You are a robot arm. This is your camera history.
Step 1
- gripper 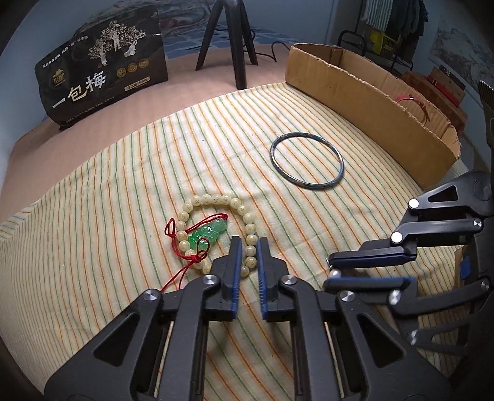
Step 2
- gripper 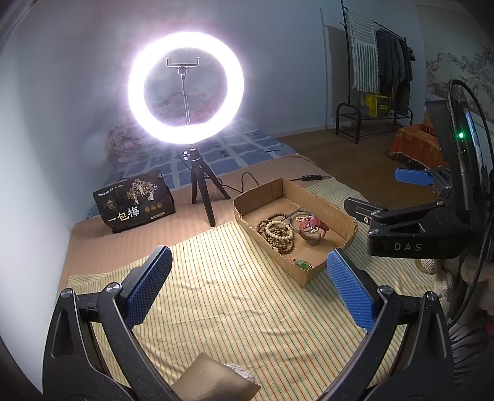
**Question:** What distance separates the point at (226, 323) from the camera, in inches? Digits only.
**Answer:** 10.9

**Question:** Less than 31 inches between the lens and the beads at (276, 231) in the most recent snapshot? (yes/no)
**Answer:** yes

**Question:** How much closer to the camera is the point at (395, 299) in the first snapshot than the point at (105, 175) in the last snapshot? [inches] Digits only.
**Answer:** 32.3

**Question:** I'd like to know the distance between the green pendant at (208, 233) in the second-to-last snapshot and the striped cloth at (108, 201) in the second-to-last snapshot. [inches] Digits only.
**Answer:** 3.8

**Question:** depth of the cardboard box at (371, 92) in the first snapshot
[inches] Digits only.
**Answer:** 5.8

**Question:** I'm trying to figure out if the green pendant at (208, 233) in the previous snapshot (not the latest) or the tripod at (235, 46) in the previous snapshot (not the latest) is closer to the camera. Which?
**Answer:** green pendant

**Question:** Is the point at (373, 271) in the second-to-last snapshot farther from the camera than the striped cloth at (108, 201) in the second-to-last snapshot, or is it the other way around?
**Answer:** striped cloth at (108, 201) in the second-to-last snapshot

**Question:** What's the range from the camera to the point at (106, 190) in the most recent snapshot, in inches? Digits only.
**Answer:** 17.3

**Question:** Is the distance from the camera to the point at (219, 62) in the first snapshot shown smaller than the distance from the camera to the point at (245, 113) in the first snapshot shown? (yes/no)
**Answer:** no

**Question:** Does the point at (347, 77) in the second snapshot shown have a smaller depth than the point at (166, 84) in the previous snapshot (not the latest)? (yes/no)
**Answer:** no

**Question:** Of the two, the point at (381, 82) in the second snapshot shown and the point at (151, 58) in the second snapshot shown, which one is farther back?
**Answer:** point at (381, 82) in the second snapshot shown

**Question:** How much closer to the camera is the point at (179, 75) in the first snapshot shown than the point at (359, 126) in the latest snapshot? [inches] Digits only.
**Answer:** 50.0

